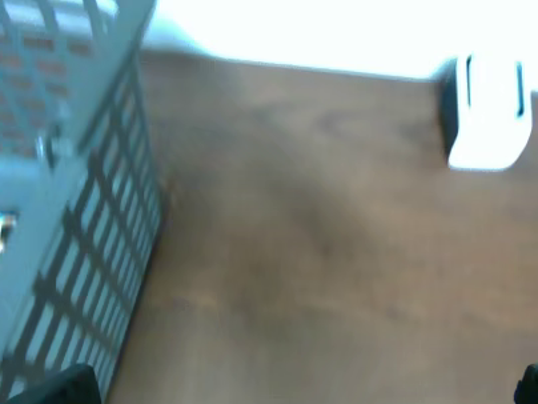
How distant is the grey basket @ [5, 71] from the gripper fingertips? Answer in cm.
Looks like 38.9 cm.
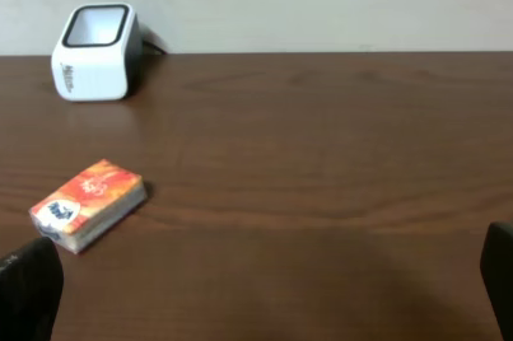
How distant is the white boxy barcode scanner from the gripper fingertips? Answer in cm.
Looks like 44.1 cm.
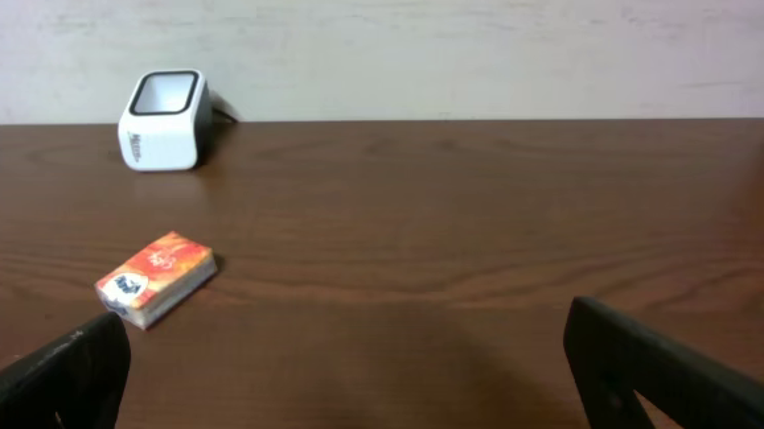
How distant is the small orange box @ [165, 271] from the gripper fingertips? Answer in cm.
Looks like 25.3 cm.
